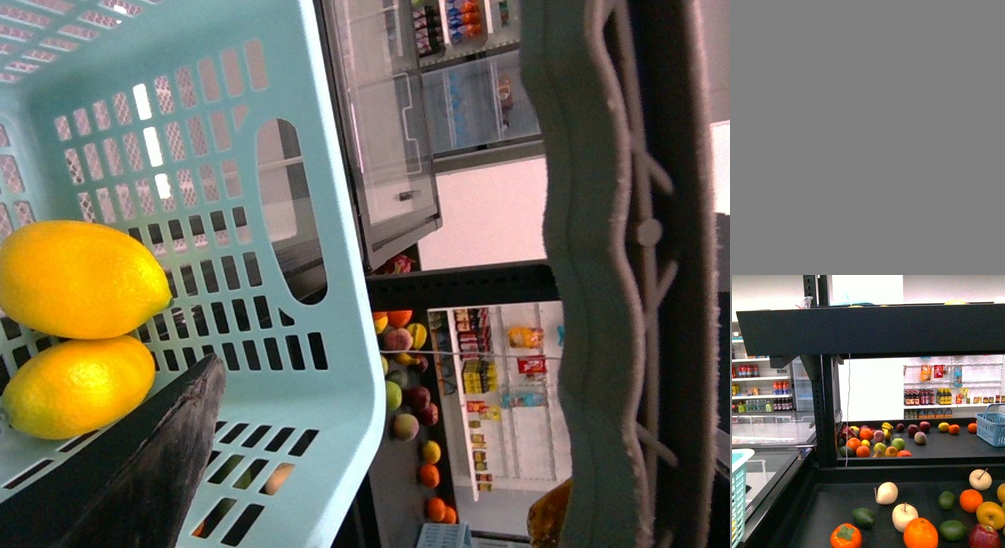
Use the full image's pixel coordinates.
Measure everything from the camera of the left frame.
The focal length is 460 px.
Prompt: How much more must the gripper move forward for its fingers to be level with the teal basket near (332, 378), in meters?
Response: approximately 0.141 meters

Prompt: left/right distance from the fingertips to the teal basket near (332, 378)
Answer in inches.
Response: left by 1.1 inches

